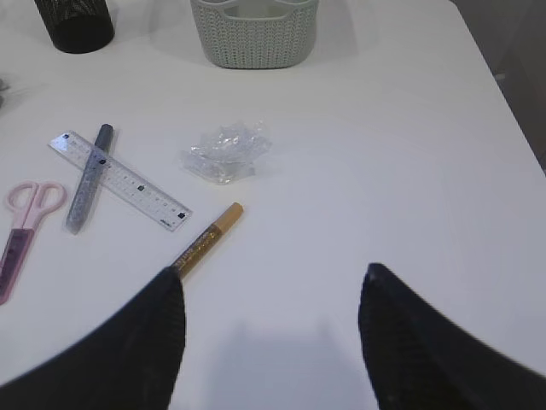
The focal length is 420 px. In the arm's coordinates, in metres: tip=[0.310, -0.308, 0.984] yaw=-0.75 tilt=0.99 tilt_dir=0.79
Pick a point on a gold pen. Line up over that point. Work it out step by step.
Gold pen: pixel (207, 239)
Where the gripper would land: (252, 385)
Error right in the picture ≈ -0.040 m
Error up in the picture ≈ 0.117 m
Picture right, in the arm's axes = (cos(yaw), sin(yaw)) = (cos(-0.75), sin(-0.75)) = (0.732, -0.682)
Picture up, in the arm's axes = (-sin(yaw), cos(yaw)) = (0.682, 0.732)
Move = error right × picture right + error up × picture up = -0.040 × (0.732, -0.682) + 0.117 × (0.682, 0.732) = (0.051, 0.113) m
Target = tip + move = (0.310, -0.308) + (0.051, 0.113) = (0.361, -0.195) m
Length of the move = √(0.051² + 0.113²) = 0.124 m
Lined up before moving (within 0.02 m)? 0.124 ≥ 0.02, so no
